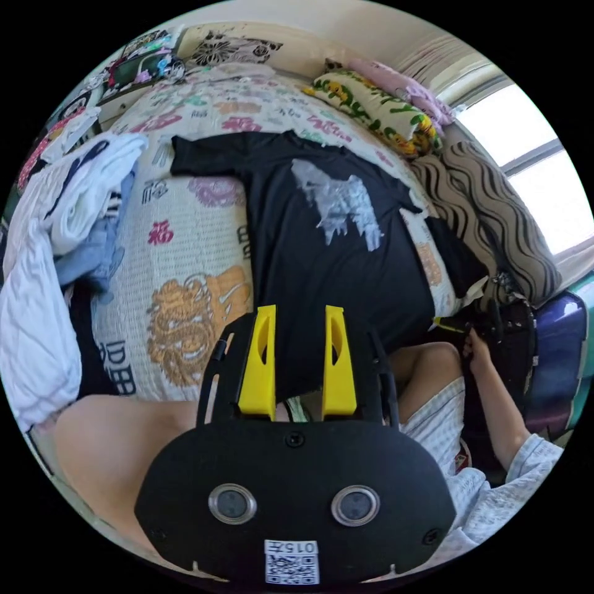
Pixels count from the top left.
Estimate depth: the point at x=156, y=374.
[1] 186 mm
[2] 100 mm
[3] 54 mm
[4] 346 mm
[1]
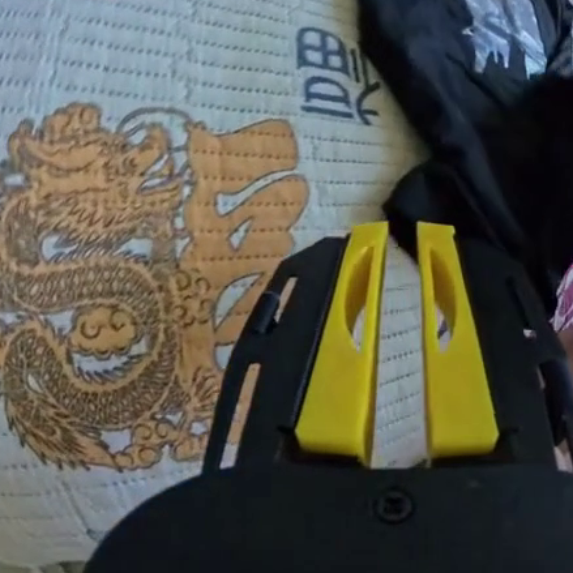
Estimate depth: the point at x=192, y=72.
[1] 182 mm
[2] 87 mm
[1]
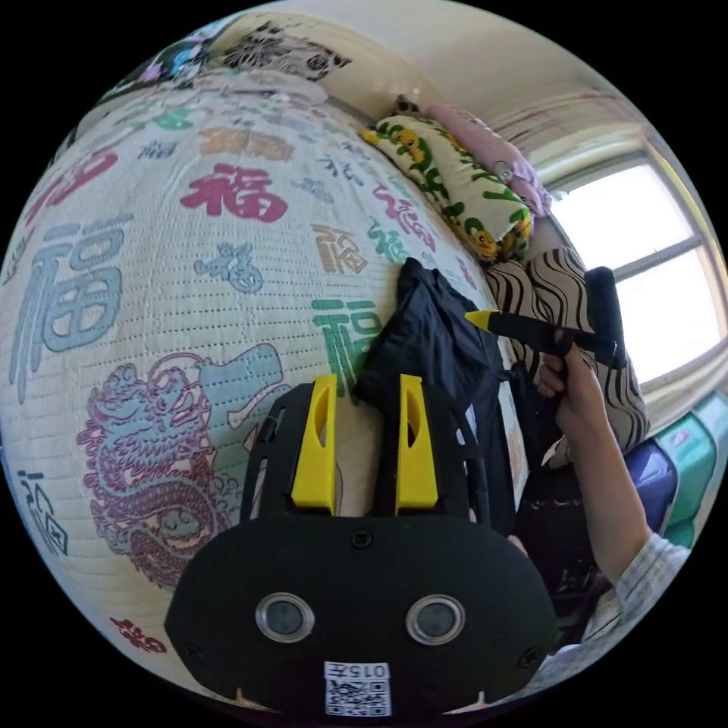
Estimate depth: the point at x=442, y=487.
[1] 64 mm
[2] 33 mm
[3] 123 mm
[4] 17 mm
[1]
